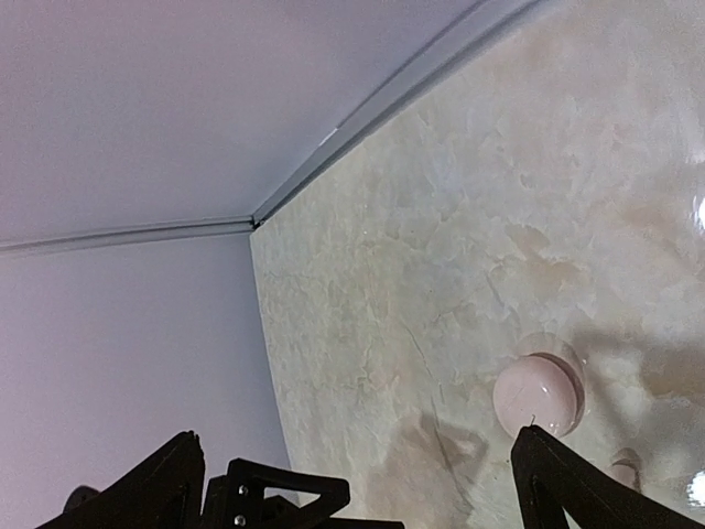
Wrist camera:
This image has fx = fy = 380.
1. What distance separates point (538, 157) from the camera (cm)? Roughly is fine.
17 centimetres
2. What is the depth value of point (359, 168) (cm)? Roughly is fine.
32 centimetres
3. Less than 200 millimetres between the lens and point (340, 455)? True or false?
false
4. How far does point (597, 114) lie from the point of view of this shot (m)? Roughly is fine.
0.14 metres
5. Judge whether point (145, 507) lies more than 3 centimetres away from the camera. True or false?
true
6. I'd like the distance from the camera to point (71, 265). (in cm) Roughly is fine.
58 centimetres
